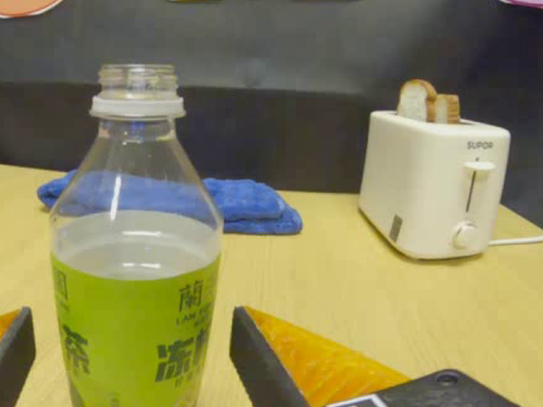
(1) how far away is the toaster at [435, 183] from the camera in this shot
Answer in cm.
Solution: The distance from the camera to the toaster at [435, 183] is 41.8 cm.
(2) Estimate the real-world distance between the surface at [228, 22] and the toaster at [435, 183]. Answer in cm.
Solution: From the surface at [228, 22] to the toaster at [435, 183] it is 45.1 cm.
(3) From this vantage point, how far off is the surface at [224, 213]? Answer in cm.
Solution: The z-distance from the camera to the surface at [224, 213] is 52.1 cm.
(4) The surface at [228, 22] or the surface at [169, 358], farther from camera?
Solution: Between the surface at [228, 22] and the surface at [169, 358], the object deeper in the scene is the surface at [228, 22].
(5) Distance, the surface at [245, 18] to the surface at [32, 279]? Answer in cm.
Solution: Going straight from the surface at [245, 18] to the surface at [32, 279] covers 55.4 cm.
(6) How far is the surface at [452, 272] from where the picture was taken? Answer in cm.
Solution: The distance from the camera to the surface at [452, 272] is 42.9 cm.
(7) The surface at [183, 260] is how far from the camera? Answer in cm.
Solution: From where the picture was taken, the surface at [183, 260] is about 12.7 cm away.
(8) distance from camera to the surface at [32, 279]? Answer in cm.
Solution: The distance from the camera to the surface at [32, 279] is 32.3 cm.
